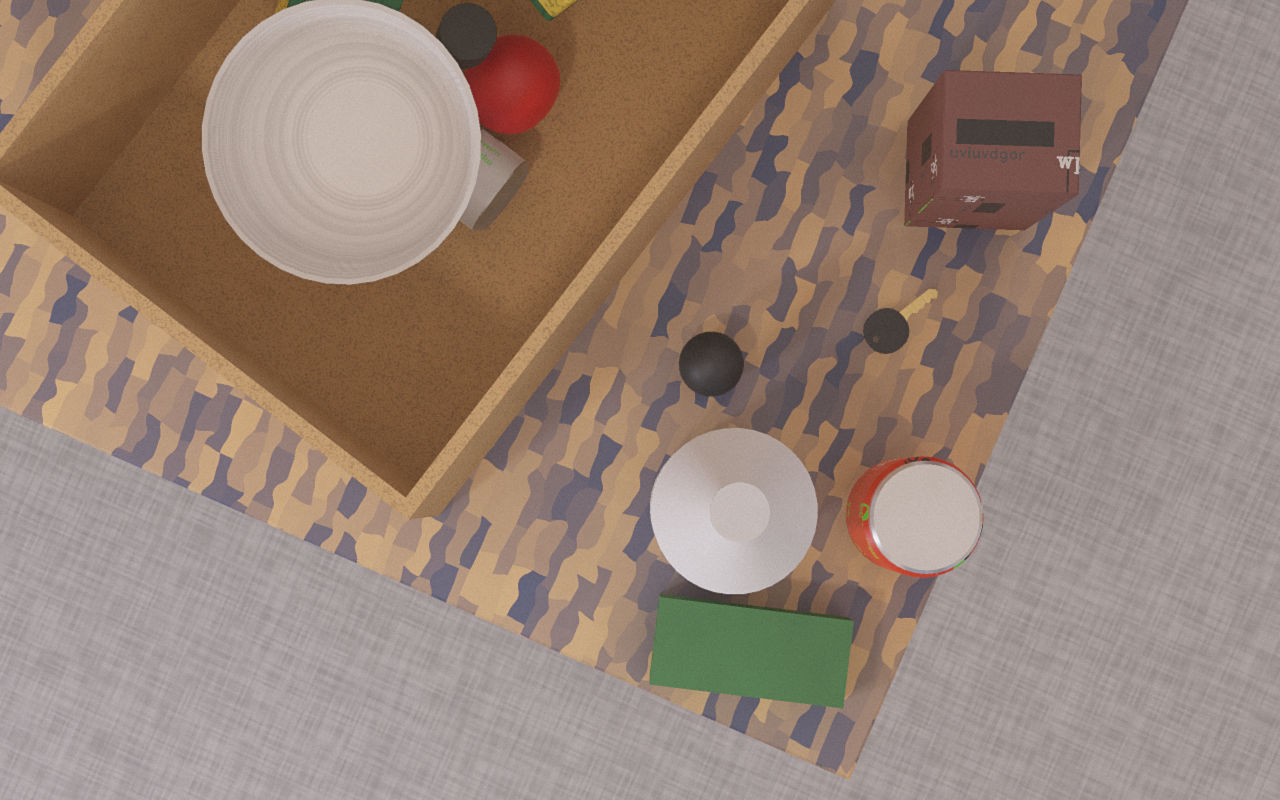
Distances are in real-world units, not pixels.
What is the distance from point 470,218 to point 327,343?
0.404 feet

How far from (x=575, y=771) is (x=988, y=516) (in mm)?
417

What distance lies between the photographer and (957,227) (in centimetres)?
166.3

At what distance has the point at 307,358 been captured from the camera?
166.2 centimetres

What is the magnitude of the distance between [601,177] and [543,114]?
6.1 centimetres

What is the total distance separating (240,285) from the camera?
1.664 m

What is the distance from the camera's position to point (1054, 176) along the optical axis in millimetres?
1462

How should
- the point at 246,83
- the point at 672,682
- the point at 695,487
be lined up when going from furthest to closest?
the point at 672,682, the point at 246,83, the point at 695,487

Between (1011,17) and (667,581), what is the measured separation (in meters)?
0.408

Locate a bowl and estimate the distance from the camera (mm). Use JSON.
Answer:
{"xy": [341, 141], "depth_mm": 1529}

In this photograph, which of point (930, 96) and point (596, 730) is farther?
point (596, 730)

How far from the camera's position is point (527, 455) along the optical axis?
5.456ft

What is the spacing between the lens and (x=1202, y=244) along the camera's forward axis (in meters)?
2.331

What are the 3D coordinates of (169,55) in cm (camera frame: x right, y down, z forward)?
(-28.0, -20.5, 161.1)

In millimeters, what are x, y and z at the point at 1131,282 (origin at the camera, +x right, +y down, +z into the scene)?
(424, -101, 2330)

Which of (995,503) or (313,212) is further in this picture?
(995,503)

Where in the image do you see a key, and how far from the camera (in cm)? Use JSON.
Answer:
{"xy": [893, 325], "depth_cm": 166.3}

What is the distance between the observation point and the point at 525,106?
1.613 m

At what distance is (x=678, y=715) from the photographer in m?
2.318
